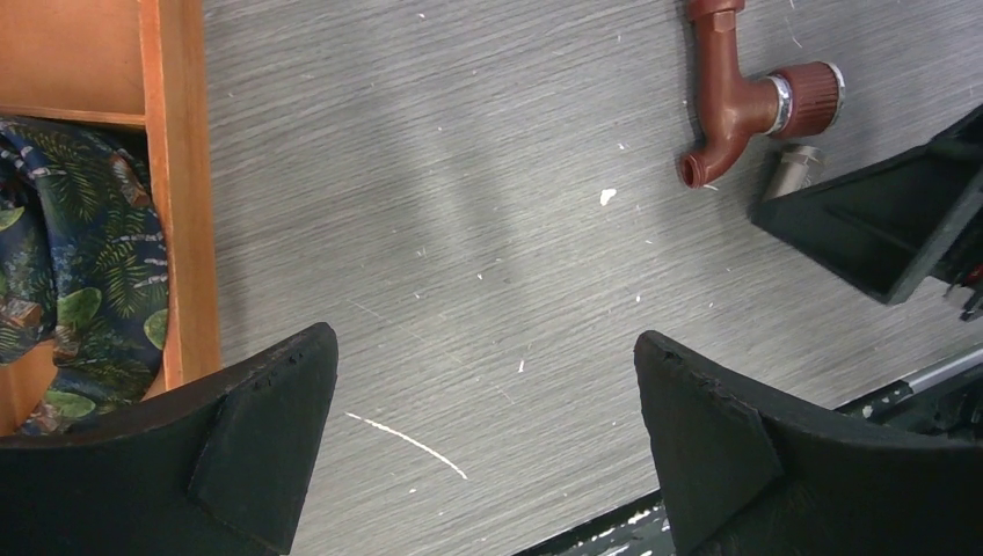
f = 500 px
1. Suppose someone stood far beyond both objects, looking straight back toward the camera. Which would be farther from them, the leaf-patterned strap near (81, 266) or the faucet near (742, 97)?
The leaf-patterned strap
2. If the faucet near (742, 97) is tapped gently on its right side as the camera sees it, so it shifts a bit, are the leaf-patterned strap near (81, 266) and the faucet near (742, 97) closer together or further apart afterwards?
Closer together
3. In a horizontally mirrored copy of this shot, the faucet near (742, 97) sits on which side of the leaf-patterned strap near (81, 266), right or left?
Left
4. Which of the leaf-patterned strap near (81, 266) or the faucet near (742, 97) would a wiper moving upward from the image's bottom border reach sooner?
The leaf-patterned strap
